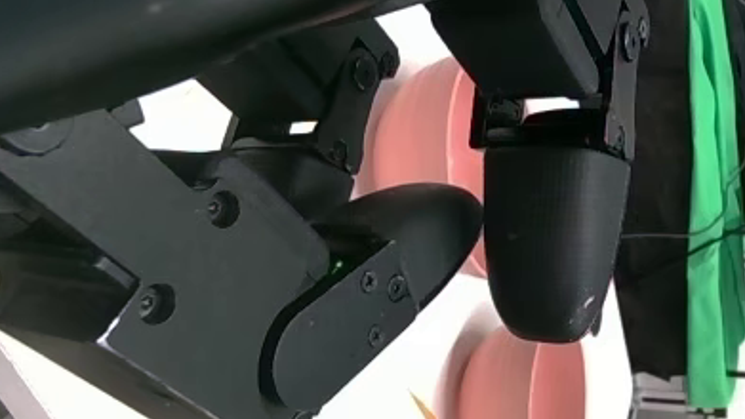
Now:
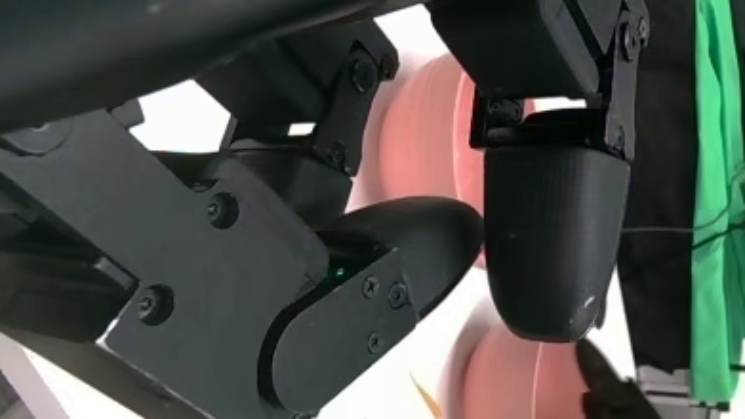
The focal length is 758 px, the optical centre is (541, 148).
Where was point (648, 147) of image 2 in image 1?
[644, 152]
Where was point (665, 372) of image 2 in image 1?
[662, 379]
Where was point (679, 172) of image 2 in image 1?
[674, 178]
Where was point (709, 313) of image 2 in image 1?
[706, 319]
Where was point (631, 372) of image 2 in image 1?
[628, 379]
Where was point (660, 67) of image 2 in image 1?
[654, 73]
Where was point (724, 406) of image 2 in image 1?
[721, 412]
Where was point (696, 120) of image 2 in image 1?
[690, 126]
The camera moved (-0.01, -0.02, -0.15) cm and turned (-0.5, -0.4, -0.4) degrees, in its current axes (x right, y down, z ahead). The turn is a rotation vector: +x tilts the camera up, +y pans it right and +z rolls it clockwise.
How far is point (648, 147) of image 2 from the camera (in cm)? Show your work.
Same point in image 1: (644, 152)
Lens distortion: small
With the camera's turn undone = (644, 152) rotated by (0.5, 0.4, 0.4) degrees = (649, 146)
Parallax in x = 649 − 648 = 1 px, too small to triangulate
Depth by eye ≈ 99.9 cm
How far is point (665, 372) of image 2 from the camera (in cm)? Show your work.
Same point in image 1: (662, 379)
Lens distortion: small
With the camera's turn undone = (662, 379) rotated by (0.5, 0.4, 0.4) degrees = (666, 373)
Parallax in x = 666 − 665 = 1 px, too small to triangulate
Depth by eye ≈ 117.8 cm
